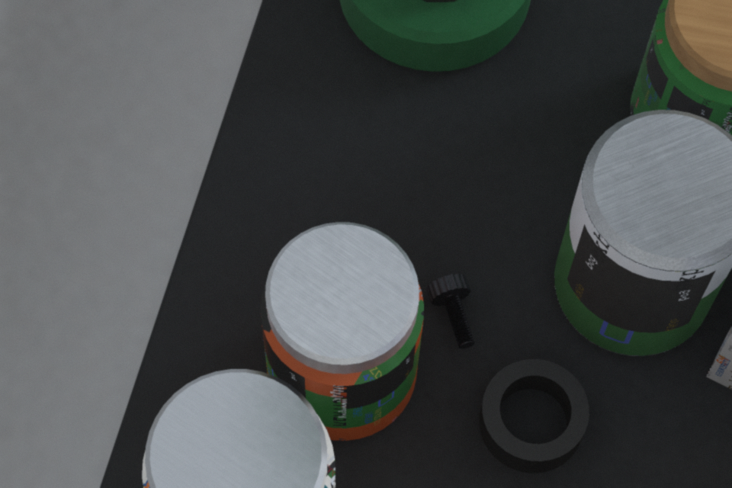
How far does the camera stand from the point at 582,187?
28.53 inches

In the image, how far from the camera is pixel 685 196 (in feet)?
2.358

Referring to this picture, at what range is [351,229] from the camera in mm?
720

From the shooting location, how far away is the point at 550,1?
0.883 m

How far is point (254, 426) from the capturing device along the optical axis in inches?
25.06

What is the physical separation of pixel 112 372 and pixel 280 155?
0.764m

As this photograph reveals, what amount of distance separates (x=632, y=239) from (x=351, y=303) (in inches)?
4.61

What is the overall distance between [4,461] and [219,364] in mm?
530

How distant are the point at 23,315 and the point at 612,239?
2.063ft

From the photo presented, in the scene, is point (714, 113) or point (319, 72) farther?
point (319, 72)

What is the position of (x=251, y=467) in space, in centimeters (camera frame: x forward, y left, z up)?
(63.0, 4.1, -8.1)

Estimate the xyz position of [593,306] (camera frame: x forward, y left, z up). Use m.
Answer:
(0.772, -0.101, -0.027)

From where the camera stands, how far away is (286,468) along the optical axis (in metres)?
0.630

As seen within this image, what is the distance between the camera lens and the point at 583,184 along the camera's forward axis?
2.376 feet

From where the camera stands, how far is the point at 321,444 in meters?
0.634

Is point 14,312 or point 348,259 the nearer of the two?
point 348,259

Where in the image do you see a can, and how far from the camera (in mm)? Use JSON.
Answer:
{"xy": [648, 233], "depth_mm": 712}

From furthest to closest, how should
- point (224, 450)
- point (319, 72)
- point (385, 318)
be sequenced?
point (319, 72), point (385, 318), point (224, 450)
